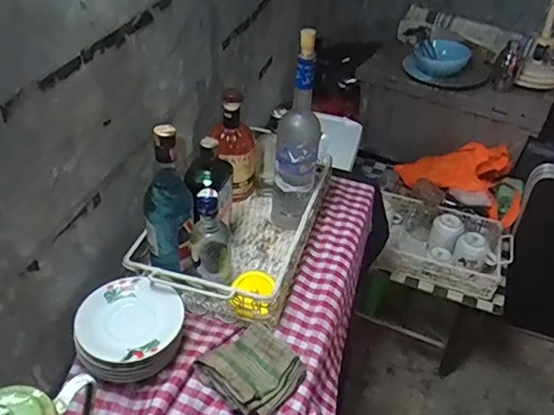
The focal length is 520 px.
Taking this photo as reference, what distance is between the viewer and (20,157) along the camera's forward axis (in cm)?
59.4

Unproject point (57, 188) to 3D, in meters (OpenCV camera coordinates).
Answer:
(-0.280, -0.024, 0.665)

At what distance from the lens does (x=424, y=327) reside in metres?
1.660

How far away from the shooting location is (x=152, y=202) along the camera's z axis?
76.6 cm

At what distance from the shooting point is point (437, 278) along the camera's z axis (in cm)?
138.0

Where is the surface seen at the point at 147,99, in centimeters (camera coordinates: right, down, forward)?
(-20.8, -17.2, 83.3)

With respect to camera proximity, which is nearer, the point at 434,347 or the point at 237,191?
the point at 237,191

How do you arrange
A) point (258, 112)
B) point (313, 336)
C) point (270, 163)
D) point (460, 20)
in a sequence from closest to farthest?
point (313, 336) → point (270, 163) → point (258, 112) → point (460, 20)

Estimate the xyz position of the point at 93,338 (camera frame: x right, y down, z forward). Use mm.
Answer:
(-254, 181, 722)

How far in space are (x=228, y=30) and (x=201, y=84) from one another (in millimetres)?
158

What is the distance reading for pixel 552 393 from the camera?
1.630 meters

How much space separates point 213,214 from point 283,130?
0.222 meters

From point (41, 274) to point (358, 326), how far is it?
1266 millimetres

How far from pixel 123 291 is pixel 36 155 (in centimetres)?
25.4

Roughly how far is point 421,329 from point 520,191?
521 millimetres

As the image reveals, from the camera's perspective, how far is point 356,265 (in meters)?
0.980

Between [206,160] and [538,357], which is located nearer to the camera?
[206,160]

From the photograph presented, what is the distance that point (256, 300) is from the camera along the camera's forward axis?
0.776 meters

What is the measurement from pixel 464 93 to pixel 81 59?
3.993 feet

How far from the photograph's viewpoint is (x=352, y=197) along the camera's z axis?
1.076 m

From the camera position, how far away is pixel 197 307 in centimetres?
83.2

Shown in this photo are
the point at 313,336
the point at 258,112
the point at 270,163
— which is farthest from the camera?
the point at 258,112

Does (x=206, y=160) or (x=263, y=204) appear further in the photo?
(x=263, y=204)
